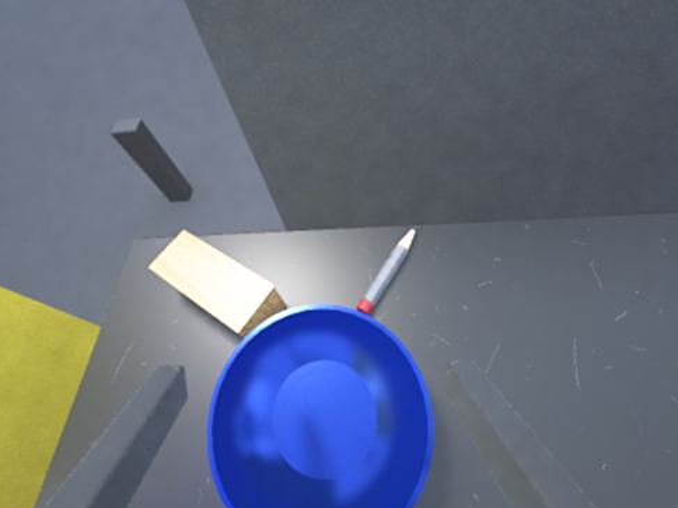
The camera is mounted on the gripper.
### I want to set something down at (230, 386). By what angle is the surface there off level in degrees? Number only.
63

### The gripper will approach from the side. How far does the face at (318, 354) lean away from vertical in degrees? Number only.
58

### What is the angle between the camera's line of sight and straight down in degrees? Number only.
29

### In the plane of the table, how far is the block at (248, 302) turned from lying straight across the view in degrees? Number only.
33

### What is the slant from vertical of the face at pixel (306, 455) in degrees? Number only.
90

